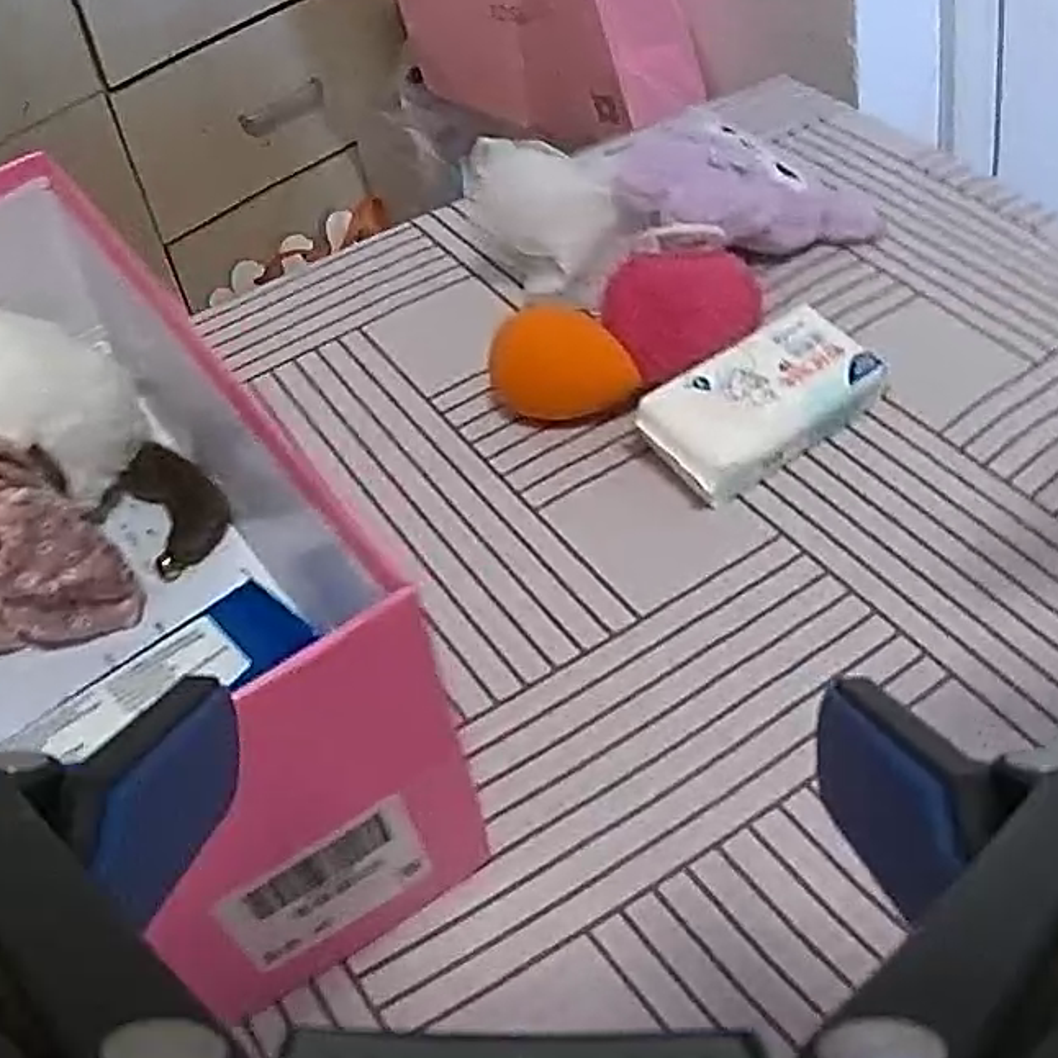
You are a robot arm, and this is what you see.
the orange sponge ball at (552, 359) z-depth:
0.419 m
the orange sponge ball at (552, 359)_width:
0.051 m
